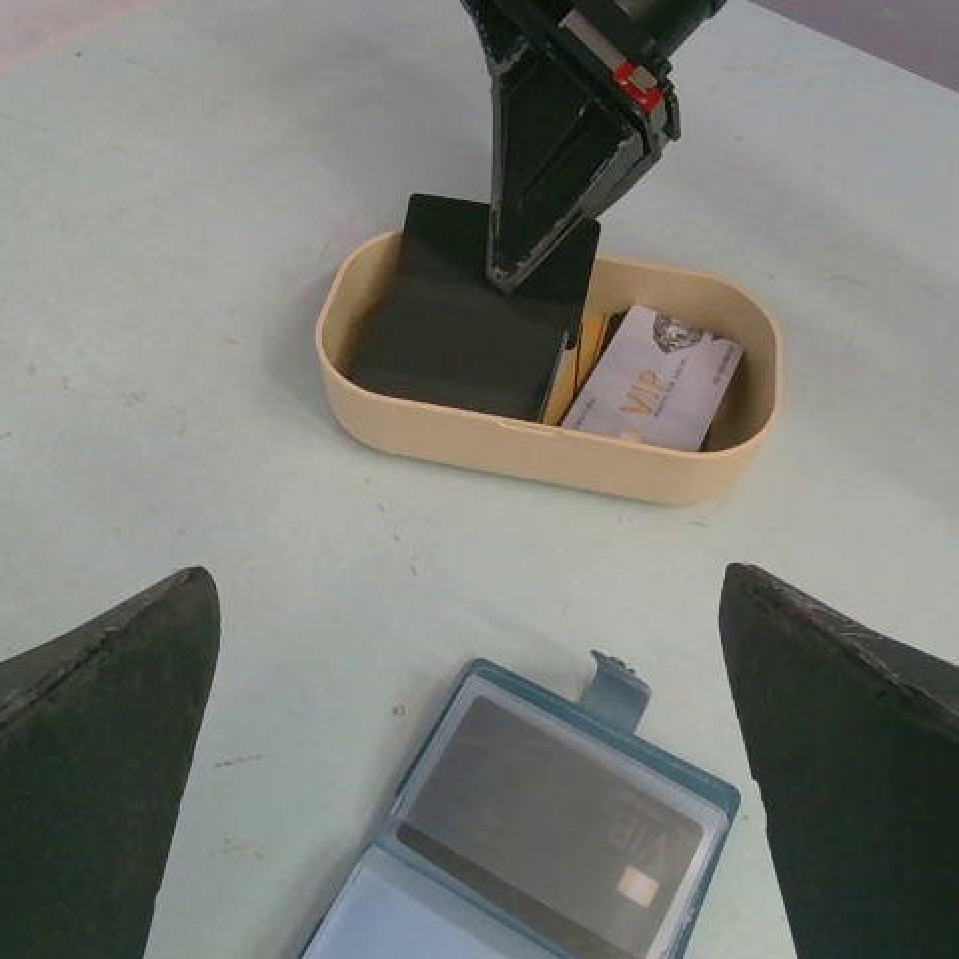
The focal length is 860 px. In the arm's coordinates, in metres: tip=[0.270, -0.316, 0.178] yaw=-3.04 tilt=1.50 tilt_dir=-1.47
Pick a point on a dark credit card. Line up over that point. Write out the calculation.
Dark credit card: pixel (528, 820)
Going straight down, the gripper lands at: (457, 816)
Error right in the picture ≈ 0.023 m
Error up in the picture ≈ -0.001 m
Picture right, in the arm's axes = (cos(yaw), sin(yaw)) = (cos(-3.04), sin(-3.04)) = (-0.995, -0.101)
Picture up, in the arm's axes = (-sin(yaw), cos(yaw)) = (0.101, -0.995)
Move = error right × picture right + error up × picture up = 0.023 × (-0.995, -0.101) + (-0.001) × (0.101, -0.995) = (-0.023, -0.001) m
Target = tip + move = (0.270, -0.316) + (-0.023, -0.001) = (0.247, -0.317) m
Distance to move = √((-0.023)² + (-0.001)²) = 0.023 m
Lined up to begin with (within 0.02 m)? 0.023 ≥ 0.02, so no
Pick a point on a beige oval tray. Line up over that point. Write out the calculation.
Beige oval tray: pixel (422, 430)
Going straight down, the gripper lands at: (457, 816)
Error right in the picture ≈ -0.016 m
Error up in the picture ≈ 0.141 m
Picture right, in the arm's axes = (cos(yaw), sin(yaw)) = (cos(-3.04), sin(-3.04)) = (-0.995, -0.101)
Picture up, in the arm's axes = (-sin(yaw), cos(yaw)) = (0.101, -0.995)
Move = error right × picture right + error up × picture up = -0.016 × (-0.995, -0.101) + 0.141 × (0.101, -0.995) = (0.030, -0.139) m
Target = tip + move = (0.270, -0.316) + (0.030, -0.139) = (0.300, -0.455) m
Distance to move = √(0.030² + (-0.139)²) = 0.142 m
Lined up to begin with (within 0.02 m)? 0.142 ≥ 0.02, so no
